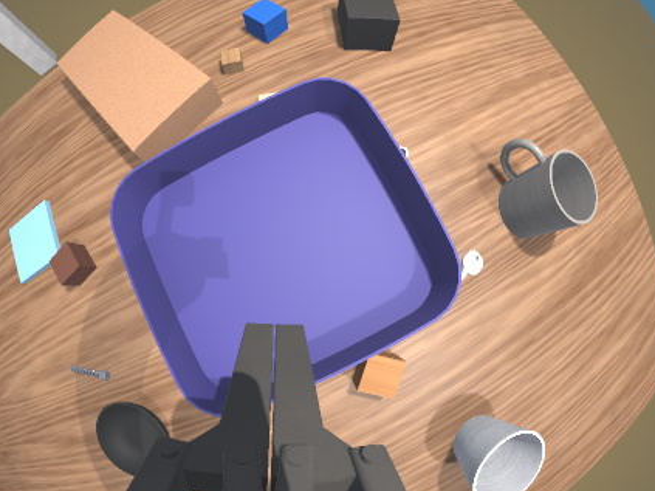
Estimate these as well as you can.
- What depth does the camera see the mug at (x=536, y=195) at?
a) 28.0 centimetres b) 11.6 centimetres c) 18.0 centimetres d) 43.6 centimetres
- a
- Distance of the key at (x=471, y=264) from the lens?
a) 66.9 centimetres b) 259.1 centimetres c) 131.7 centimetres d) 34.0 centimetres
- d
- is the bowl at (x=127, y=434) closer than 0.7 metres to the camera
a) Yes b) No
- a
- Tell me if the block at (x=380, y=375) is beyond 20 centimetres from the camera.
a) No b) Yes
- b
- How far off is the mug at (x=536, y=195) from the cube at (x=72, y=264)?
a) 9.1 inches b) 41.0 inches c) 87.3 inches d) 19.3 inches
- d
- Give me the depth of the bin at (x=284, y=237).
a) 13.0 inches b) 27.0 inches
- a
